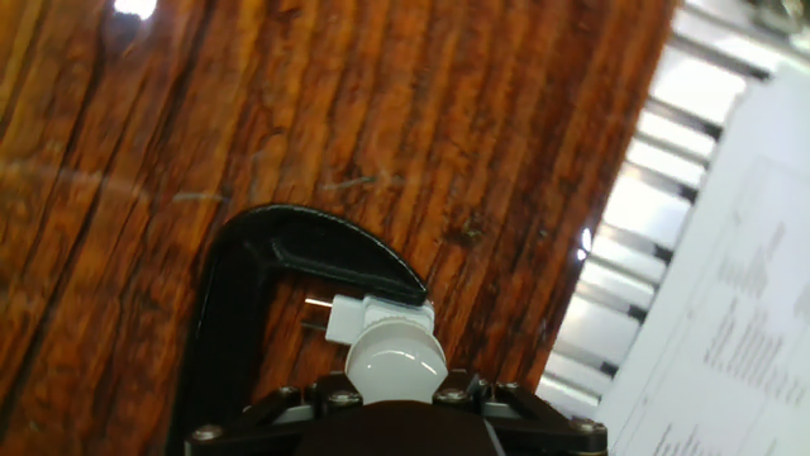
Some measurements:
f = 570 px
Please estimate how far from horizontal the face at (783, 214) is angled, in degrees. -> 1
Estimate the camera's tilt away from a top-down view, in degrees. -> 7
